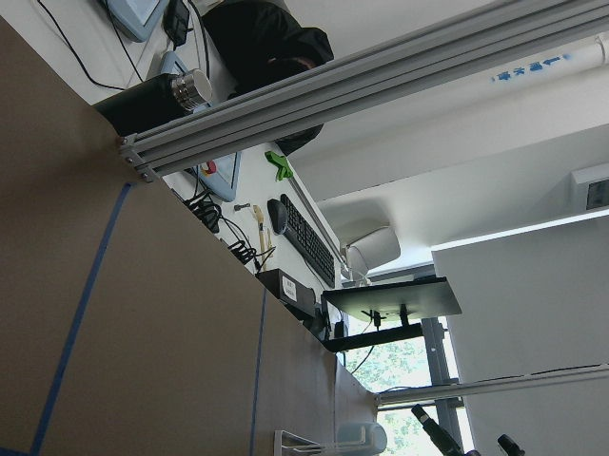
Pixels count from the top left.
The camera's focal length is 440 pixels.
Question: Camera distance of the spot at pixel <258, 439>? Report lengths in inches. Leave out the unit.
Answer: 28.4

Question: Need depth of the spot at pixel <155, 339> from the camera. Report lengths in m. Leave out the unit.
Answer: 0.532

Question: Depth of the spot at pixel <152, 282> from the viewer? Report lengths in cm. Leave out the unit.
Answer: 54.7

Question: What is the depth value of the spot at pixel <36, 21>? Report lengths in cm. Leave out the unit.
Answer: 63.5

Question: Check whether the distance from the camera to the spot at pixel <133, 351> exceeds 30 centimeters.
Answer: Yes.

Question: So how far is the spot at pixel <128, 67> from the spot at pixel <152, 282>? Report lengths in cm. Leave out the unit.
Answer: 43.4

